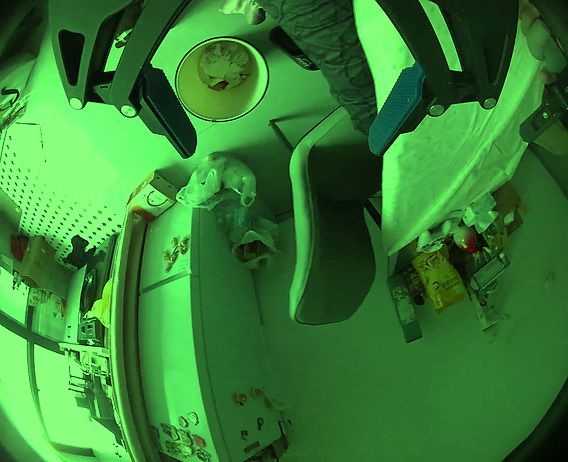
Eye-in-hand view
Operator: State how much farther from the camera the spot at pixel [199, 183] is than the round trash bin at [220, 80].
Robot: 349 millimetres
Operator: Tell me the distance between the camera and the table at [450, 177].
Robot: 426 millimetres
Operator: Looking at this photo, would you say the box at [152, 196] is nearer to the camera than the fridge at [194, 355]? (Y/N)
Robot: N
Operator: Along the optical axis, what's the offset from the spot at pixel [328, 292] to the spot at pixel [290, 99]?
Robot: 263 millimetres
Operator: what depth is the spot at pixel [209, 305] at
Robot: 840 millimetres
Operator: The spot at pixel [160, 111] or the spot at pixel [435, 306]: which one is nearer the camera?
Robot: the spot at pixel [160, 111]
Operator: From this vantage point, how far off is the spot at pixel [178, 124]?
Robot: 86 millimetres
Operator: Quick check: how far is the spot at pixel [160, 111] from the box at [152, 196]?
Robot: 1192 millimetres
